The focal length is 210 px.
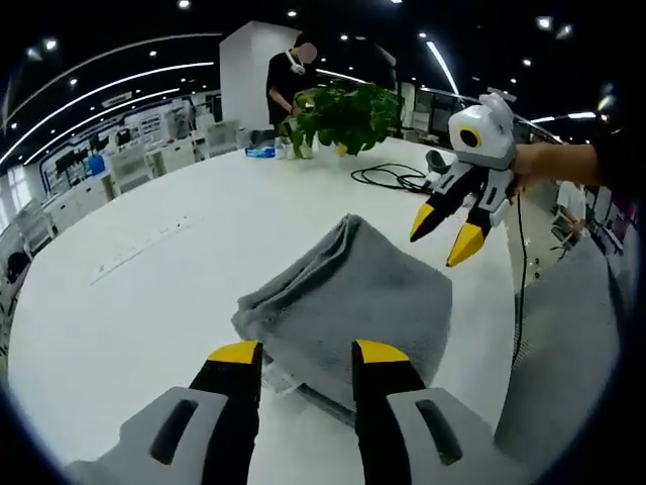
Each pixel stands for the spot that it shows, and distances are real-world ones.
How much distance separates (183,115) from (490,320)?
12.455 feet

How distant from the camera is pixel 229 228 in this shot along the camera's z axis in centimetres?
36.6

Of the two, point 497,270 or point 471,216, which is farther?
point 497,270

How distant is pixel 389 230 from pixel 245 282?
25.3cm

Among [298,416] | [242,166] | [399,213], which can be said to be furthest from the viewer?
[242,166]

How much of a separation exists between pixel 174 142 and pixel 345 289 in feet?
9.009

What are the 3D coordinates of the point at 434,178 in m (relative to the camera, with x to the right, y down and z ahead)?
(0.345, -0.198, 0.538)

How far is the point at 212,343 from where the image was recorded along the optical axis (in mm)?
188

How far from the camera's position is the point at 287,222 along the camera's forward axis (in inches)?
15.05

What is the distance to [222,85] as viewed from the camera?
2.776 meters

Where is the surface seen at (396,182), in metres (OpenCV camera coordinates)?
(0.233, -0.186, 0.580)

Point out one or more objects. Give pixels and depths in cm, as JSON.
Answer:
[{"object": "towel", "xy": [353, 303], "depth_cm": 19.6}]

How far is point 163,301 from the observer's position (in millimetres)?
224

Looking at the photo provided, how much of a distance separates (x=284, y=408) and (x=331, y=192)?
0.448 m

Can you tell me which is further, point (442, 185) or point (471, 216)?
point (442, 185)

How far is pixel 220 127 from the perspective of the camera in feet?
7.271

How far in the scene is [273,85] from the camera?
1.253 metres

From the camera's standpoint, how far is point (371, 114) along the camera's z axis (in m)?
0.540
